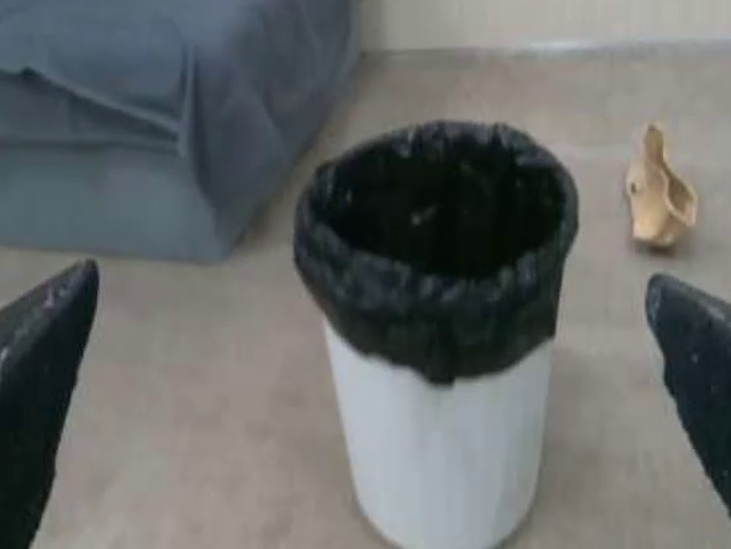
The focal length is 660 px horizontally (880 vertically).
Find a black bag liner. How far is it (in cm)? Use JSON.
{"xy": [436, 231], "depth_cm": 69.4}
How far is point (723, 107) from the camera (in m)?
1.149
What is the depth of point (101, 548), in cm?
71.8
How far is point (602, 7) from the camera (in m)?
1.398
